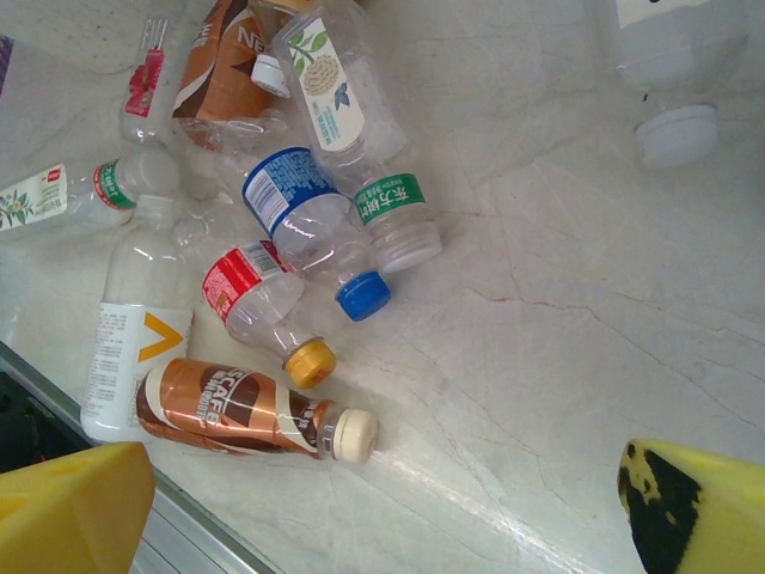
**Question:** If the white cap at (675, 138) is dragged toward the blue-capped bottle at (301, 209), which side of the white cap at (675, 138) leads, left or right?
**Answer:** left

**Question:** If you swept your gaze across the photo from one side edge to the other, which edge, right or left, should you start from to reach the white cap at (675, 138) as early as possible?
**Answer:** right

**Question:** Would a sleeve tailored to the white cap at (675, 138) be too loose on the blue-capped bottle at (301, 209)?
**Answer:** no

**Question:** Viewing this photo on a small screen that starts at the top and scrolls down, which of the white cap at (675, 138) or the yellow cap at (312, 364) comes into view last?
**Answer:** the yellow cap

**Question:** In a NumPy image array indexed as img[row, col] with row 0 at the top, is the row index of the yellow cap at (312, 364) larger than that of the blue-capped bottle at (301, 209)?
**Answer:** yes

**Question:** If each had a box made to fit it snugly and you swapped their boxes, which would not fit in its new box, the white cap at (675, 138) or the blue-capped bottle at (301, 209)?
**Answer:** the blue-capped bottle

